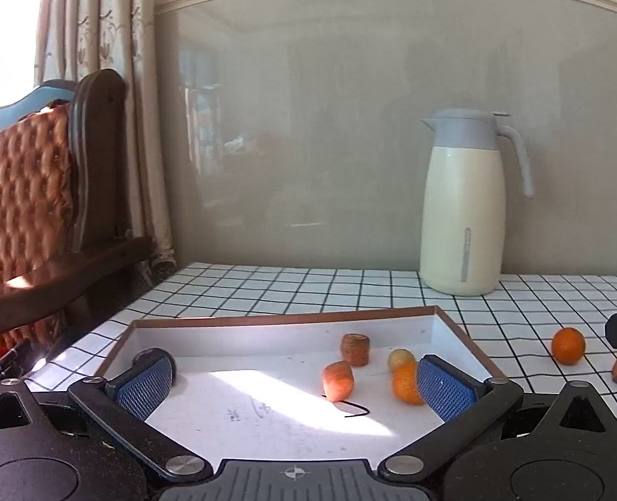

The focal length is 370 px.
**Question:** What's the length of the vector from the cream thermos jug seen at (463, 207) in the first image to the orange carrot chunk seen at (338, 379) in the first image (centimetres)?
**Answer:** 31 cm

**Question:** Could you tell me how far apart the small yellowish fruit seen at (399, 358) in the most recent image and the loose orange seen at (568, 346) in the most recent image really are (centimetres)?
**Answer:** 19 cm

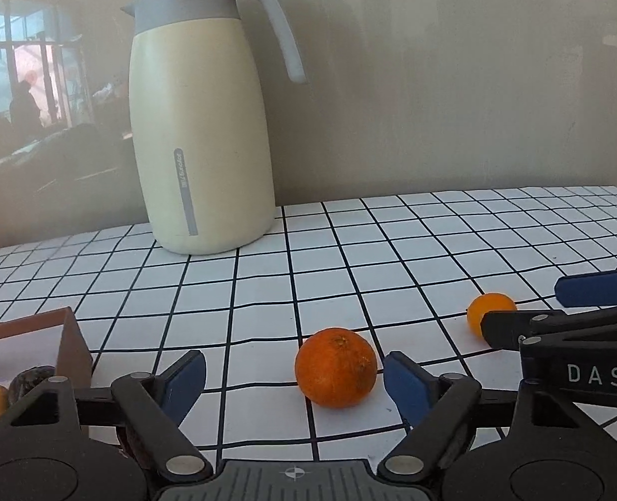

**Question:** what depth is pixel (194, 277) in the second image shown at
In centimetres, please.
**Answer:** 31 cm

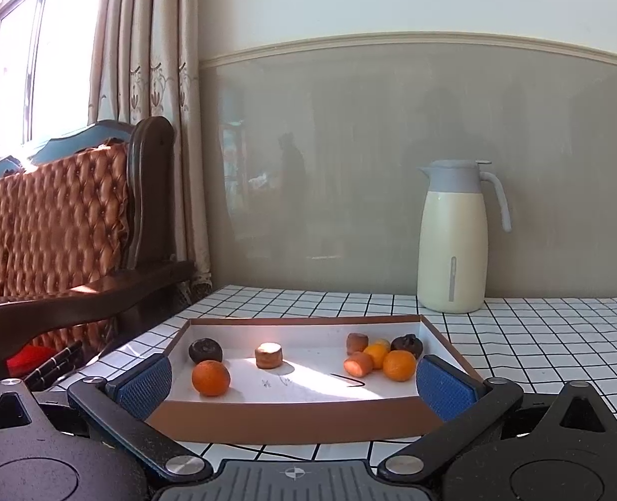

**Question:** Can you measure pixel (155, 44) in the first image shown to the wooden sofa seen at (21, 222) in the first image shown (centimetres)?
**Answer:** 44 cm

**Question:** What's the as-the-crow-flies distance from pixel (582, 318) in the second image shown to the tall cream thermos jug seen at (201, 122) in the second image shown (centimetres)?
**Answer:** 29 cm

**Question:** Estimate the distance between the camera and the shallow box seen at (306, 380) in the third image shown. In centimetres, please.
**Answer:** 41 cm

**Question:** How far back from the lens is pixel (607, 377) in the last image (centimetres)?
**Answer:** 34 cm

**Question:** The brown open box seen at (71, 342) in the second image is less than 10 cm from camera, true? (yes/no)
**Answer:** No

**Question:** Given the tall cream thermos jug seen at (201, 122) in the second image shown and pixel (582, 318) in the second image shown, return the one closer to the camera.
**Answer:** Pixel (582, 318) in the second image shown

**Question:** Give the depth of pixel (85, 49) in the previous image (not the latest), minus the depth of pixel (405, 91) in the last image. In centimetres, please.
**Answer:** -36 cm

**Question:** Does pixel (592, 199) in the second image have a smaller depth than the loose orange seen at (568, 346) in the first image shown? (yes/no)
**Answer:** No

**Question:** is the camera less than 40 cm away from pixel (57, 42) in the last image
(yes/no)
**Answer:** No

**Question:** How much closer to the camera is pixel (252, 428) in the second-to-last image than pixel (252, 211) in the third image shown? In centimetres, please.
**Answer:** 67 cm

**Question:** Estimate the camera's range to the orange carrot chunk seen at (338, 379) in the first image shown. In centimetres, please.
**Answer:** 30 cm

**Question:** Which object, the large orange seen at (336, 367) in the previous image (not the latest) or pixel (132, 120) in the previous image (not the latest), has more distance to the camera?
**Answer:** Pixel (132, 120) in the previous image (not the latest)

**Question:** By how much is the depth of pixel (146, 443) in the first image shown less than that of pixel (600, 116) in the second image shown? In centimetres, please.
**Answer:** 38 cm

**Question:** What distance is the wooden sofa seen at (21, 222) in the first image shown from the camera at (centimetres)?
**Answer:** 55 cm

